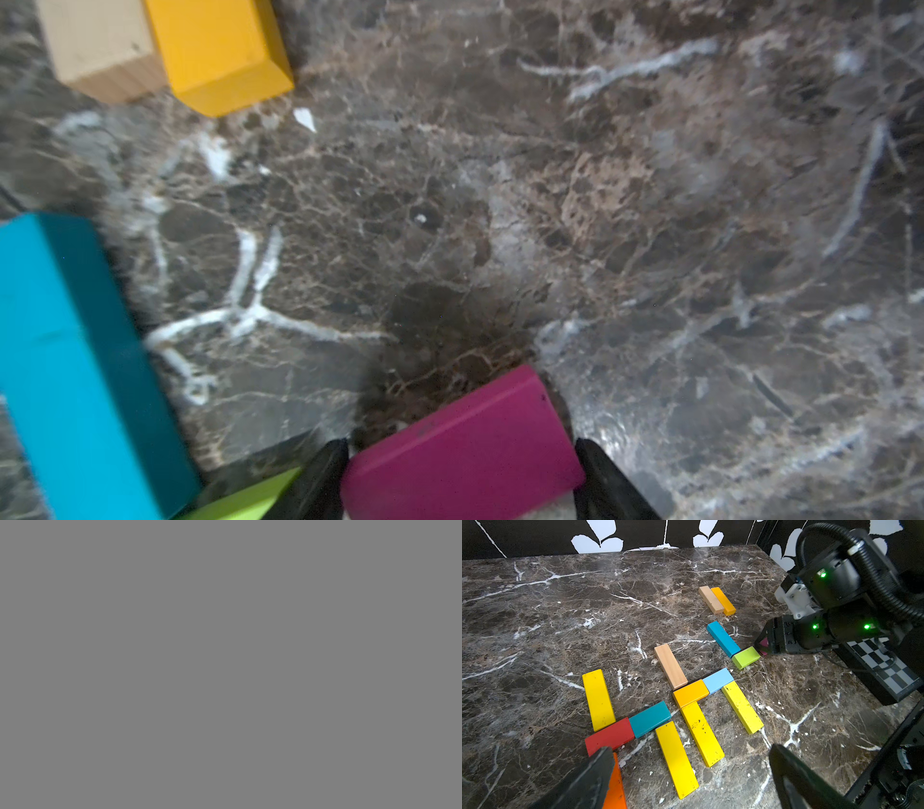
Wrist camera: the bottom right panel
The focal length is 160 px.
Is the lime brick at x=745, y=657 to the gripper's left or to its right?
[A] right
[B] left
A
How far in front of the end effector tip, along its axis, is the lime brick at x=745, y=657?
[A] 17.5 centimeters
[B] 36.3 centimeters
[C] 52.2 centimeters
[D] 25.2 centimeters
D
